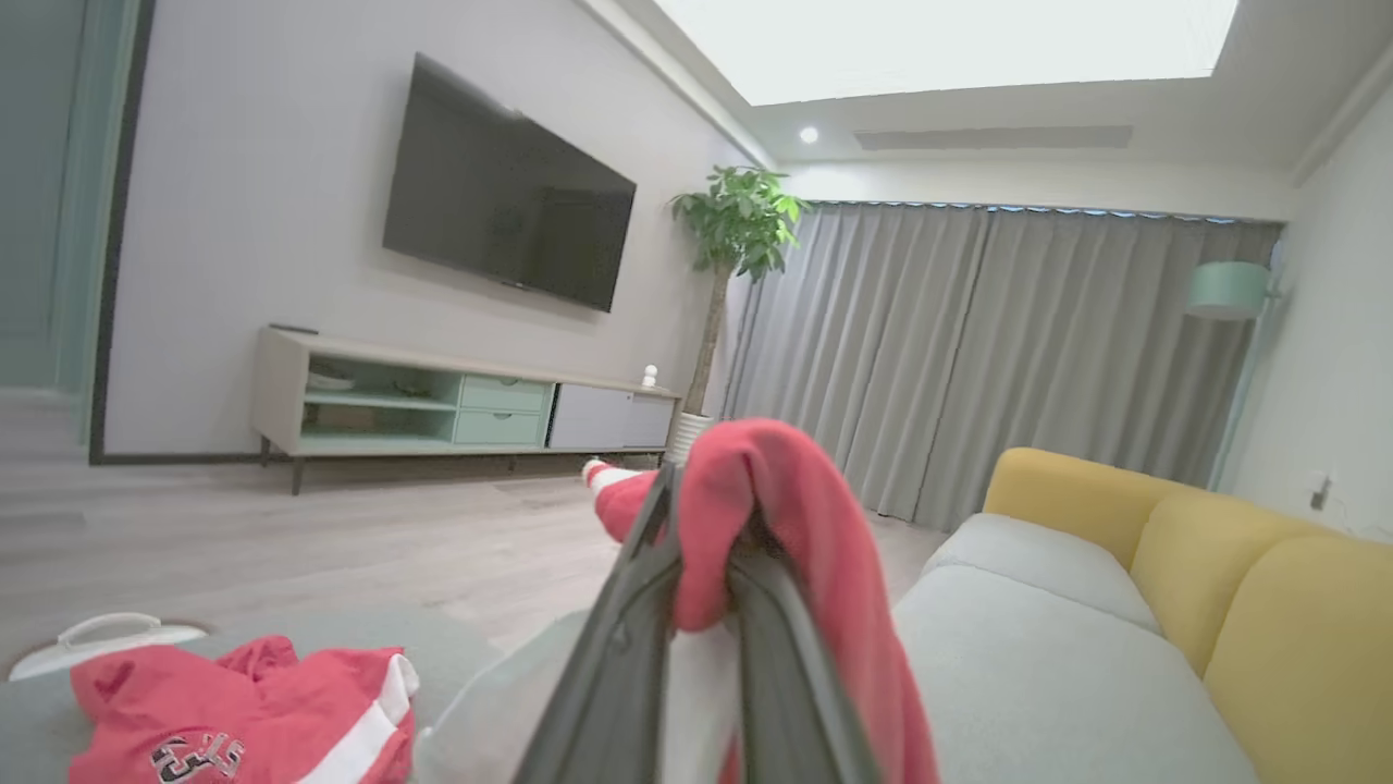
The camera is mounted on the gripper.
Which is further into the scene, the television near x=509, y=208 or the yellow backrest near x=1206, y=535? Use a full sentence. Depth comparison of the television near x=509, y=208 and the yellow backrest near x=1206, y=535: the farther is the television.
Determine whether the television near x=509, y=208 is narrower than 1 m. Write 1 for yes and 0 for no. 1
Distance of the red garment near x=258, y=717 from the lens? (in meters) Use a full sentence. The estimated depth of the red garment near x=258, y=717 from the camera is 0.370 m.
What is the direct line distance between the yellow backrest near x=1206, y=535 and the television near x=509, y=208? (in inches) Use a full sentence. The vector from the yellow backrest near x=1206, y=535 to the television near x=509, y=208 has a length of 105.2 in.
